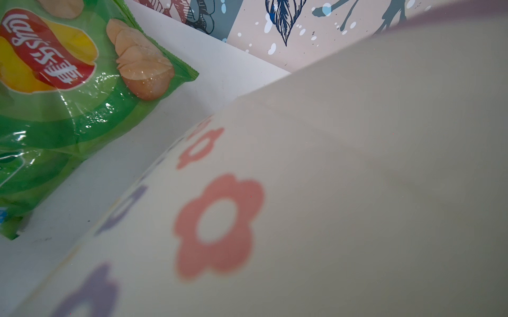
* **distance, fingertips to the large green chip bag seen at [68, 104]:** 19.0 centimeters
